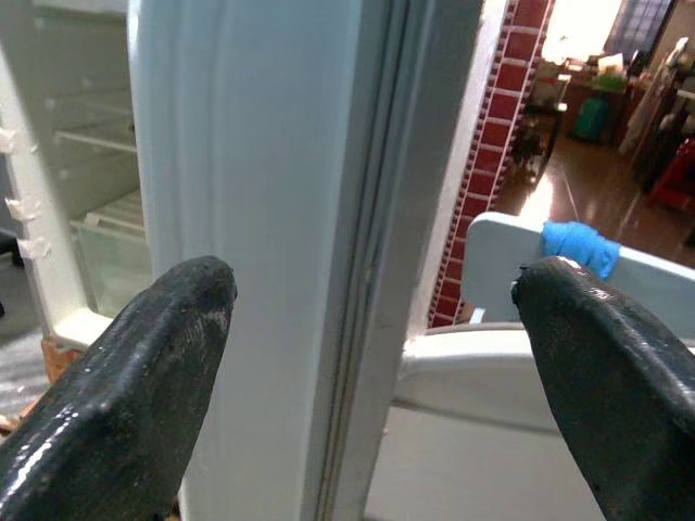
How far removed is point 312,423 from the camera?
0.281 metres

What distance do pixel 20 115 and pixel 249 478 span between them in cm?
75.2

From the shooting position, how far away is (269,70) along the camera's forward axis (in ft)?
0.599

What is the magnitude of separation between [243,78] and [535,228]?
24.03 inches

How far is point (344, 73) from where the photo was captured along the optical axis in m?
0.184

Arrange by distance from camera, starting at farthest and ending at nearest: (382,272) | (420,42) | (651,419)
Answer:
1. (382,272)
2. (420,42)
3. (651,419)

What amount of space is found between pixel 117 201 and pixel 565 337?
3.381 feet

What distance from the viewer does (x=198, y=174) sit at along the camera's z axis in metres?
0.201

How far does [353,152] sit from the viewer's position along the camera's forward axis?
196mm

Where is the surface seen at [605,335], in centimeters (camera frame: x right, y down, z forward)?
(4.2, 1.3, 7.0)

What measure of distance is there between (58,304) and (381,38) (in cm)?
94.6

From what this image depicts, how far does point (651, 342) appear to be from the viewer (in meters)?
0.065

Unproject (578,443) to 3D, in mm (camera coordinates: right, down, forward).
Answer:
(43, 35, 80)

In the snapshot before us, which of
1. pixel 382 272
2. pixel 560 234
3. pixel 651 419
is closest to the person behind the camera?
pixel 651 419

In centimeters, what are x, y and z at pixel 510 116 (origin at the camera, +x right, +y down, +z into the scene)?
(30.1, -25.5, 79.8)

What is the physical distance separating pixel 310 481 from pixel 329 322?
5.46 inches

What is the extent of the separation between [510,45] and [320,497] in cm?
75.5

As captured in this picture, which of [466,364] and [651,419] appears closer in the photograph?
[651,419]

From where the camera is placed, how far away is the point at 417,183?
0.191m

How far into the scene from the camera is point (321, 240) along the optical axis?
223 mm

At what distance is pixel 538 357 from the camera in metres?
0.093

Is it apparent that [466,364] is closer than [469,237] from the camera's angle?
Yes
